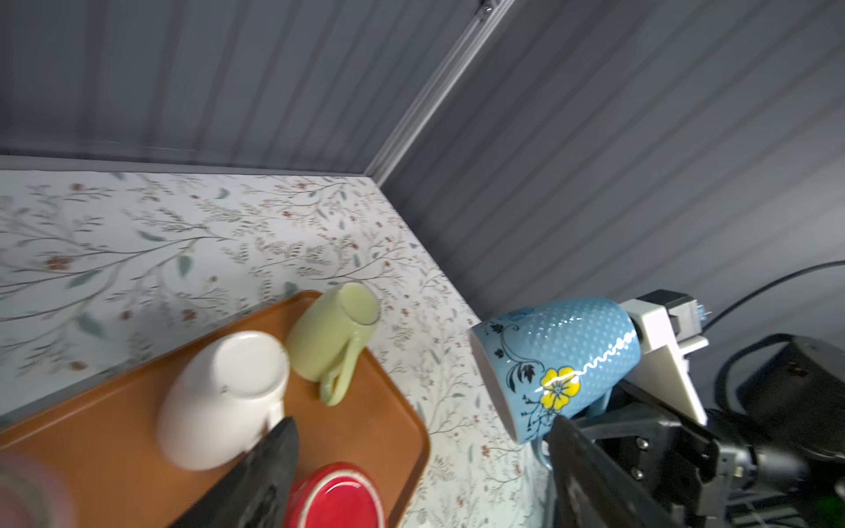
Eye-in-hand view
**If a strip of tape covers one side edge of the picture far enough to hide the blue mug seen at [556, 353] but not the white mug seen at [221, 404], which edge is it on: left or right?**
right

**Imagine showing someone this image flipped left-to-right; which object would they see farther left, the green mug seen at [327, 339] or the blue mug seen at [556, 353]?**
the blue mug

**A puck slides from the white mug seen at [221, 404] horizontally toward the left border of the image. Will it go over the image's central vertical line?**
no

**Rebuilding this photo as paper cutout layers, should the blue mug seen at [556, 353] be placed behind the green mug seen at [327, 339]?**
no

